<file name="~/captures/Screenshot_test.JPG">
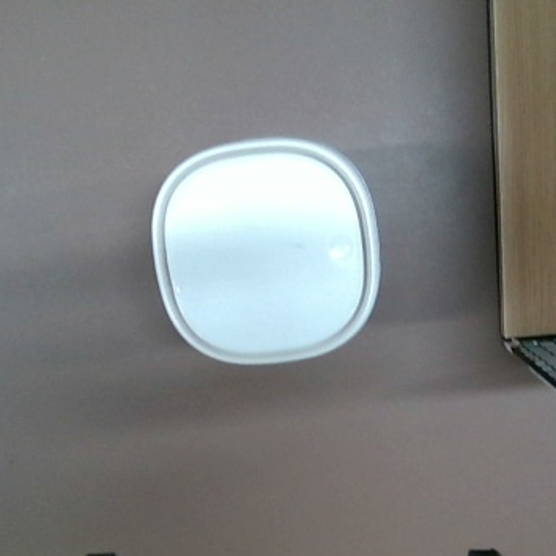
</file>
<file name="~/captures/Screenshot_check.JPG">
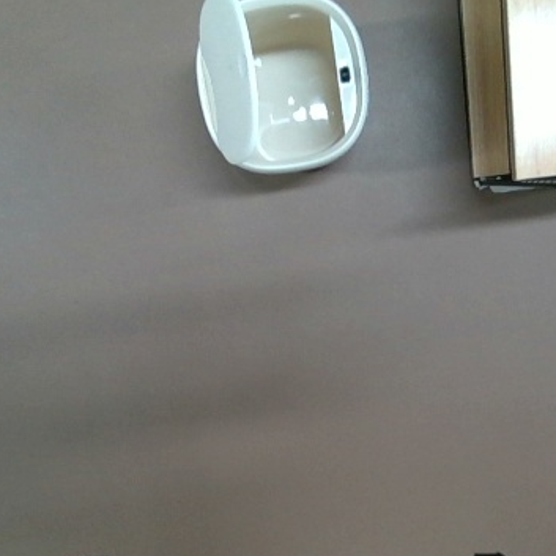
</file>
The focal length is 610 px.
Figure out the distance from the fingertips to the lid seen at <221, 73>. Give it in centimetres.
39.2 centimetres
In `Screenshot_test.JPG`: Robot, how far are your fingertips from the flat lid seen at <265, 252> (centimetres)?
23.0 centimetres
